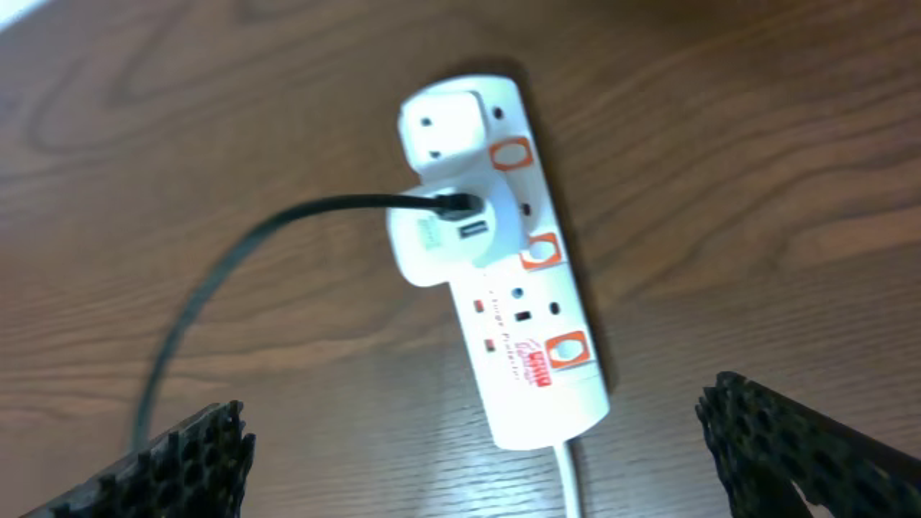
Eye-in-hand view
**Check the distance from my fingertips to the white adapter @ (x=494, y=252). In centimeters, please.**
About 14cm

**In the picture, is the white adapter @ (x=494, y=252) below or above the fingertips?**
Above

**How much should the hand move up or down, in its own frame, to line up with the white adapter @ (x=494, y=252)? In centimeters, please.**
2cm down

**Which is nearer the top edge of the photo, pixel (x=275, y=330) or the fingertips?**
Pixel (x=275, y=330)

